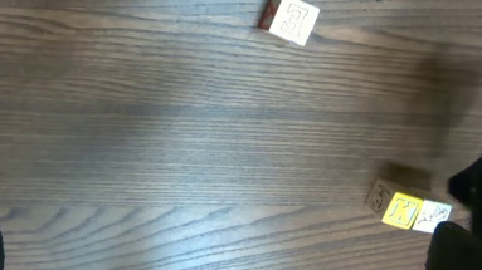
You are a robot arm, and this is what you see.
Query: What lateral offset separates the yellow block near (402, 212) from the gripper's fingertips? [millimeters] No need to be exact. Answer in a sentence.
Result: The lateral move that lines the hand up with the yellow block near (402, 212) is 168 millimeters right.
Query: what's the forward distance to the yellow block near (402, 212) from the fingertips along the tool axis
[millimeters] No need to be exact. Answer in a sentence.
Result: For the fingertips to be even with the yellow block near (402, 212), the arm must advance 204 millimeters.
